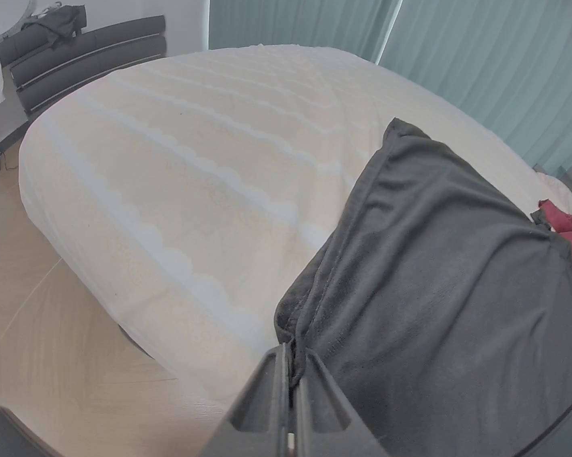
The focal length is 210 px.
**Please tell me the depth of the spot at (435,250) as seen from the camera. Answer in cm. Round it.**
15 centimetres.

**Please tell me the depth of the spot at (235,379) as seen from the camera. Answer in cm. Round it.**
9 centimetres.

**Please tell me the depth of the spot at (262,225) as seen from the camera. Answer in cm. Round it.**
14 centimetres.

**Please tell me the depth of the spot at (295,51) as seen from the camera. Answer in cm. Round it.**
61 centimetres.

